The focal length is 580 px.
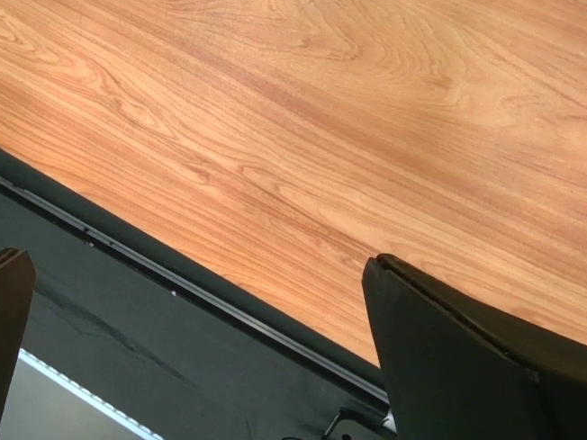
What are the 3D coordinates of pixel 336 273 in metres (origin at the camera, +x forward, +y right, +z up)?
(0.371, 0.025, -0.033)

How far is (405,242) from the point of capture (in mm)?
356

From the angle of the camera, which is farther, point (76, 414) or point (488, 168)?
point (76, 414)

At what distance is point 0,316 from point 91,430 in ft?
1.253

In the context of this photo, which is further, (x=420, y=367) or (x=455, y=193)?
(x=455, y=193)

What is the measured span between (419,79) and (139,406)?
1.007 feet

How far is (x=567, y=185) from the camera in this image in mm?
328

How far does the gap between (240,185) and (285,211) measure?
33 mm

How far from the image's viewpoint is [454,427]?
0.103 m

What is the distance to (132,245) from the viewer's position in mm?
401

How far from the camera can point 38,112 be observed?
382mm

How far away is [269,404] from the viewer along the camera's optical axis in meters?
0.410

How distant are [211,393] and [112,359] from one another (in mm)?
80

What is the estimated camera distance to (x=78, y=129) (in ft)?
1.245

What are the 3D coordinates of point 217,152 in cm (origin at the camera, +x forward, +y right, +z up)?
(36.3, -4.9, 4.3)

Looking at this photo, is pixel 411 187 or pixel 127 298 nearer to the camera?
pixel 411 187

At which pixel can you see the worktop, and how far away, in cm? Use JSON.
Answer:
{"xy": [305, 34], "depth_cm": 33.0}

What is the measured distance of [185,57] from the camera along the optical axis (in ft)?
1.142
